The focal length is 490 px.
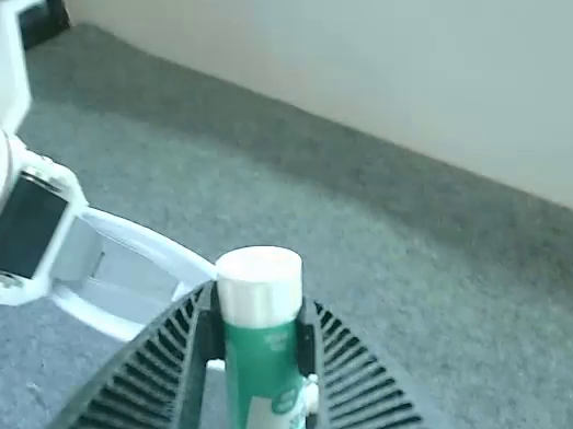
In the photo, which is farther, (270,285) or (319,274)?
(319,274)

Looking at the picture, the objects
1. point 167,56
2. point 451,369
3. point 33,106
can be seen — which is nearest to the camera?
point 451,369

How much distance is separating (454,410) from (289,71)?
38.7 cm

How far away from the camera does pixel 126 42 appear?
2.260 feet

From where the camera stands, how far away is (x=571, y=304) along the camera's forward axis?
0.40 metres

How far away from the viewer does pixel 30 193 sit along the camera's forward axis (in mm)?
164

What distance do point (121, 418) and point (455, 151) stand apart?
481mm

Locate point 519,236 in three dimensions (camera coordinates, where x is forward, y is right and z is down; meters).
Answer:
(0.453, 0.213, 0.020)

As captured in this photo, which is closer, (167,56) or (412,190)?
(412,190)

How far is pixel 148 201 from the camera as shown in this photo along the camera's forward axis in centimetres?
48.5

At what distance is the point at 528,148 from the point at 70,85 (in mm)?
532

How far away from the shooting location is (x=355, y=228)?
1.513ft

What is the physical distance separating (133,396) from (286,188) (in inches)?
16.32

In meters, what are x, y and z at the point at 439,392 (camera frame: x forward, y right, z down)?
(0.354, 0.109, 0.127)

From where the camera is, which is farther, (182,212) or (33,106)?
(33,106)

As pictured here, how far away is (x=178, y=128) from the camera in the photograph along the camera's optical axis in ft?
1.85

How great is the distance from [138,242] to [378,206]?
0.32m

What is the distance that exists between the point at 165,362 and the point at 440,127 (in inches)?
17.94

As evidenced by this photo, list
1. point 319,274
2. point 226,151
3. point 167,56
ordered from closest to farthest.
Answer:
1. point 319,274
2. point 226,151
3. point 167,56

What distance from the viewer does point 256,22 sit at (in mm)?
547

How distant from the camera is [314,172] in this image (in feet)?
1.68

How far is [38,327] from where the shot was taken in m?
0.39

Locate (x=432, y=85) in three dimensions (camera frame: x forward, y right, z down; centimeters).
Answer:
(47.9, 14.1, -12.5)
